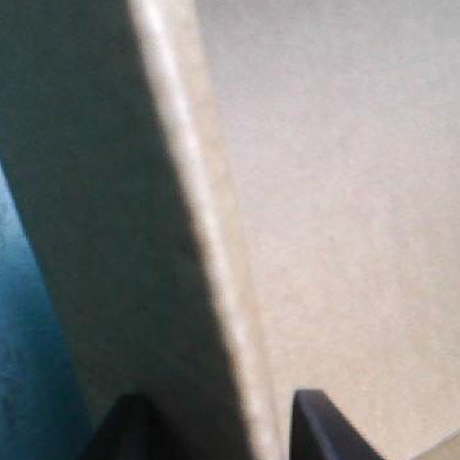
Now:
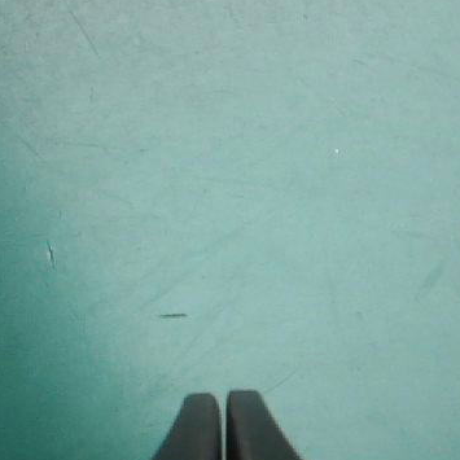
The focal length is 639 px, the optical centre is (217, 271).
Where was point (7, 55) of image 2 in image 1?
out of view
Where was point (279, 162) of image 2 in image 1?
out of view
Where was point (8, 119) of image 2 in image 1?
out of view
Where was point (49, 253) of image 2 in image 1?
out of view
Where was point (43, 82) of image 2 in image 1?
out of view
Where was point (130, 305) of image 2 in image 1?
out of view
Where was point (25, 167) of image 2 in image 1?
out of view
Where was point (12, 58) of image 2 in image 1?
out of view
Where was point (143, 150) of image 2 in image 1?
out of view
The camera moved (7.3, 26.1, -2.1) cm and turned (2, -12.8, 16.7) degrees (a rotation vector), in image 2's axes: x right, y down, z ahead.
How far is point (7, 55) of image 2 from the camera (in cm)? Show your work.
Match in image 1: out of view, so can't triangulate
Estimated depth ≈ 25.9 cm
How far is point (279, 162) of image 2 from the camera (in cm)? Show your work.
Match in image 1: out of view, so can't triangulate
Estimated depth ≈ 25.3 cm
